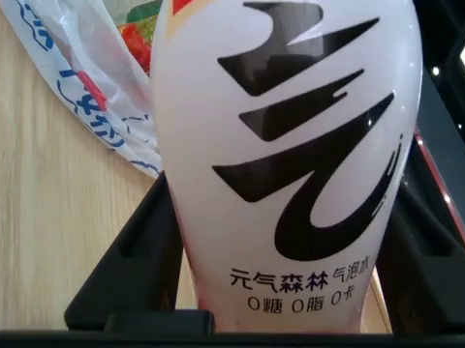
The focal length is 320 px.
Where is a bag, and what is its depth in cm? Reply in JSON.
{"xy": [94, 75], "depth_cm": 19.7}
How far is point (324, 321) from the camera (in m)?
0.09
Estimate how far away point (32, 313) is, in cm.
12.6
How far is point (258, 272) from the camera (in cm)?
7.8
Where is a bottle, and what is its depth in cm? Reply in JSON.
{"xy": [286, 76], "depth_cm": 5.8}
